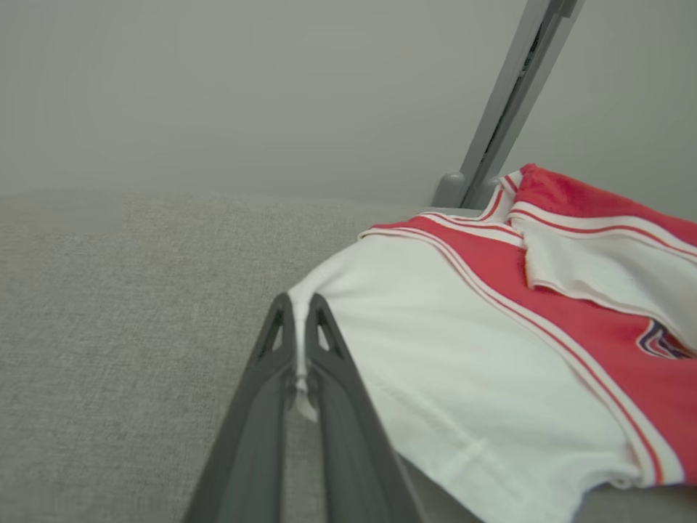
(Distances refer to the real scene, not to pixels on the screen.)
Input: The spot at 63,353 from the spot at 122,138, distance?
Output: 50.3 centimeters
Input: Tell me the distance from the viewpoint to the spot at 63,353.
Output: 15.2 centimeters
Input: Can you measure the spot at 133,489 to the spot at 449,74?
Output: 56.4 centimeters
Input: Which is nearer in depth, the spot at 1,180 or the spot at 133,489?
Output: the spot at 133,489
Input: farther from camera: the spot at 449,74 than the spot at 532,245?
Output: yes
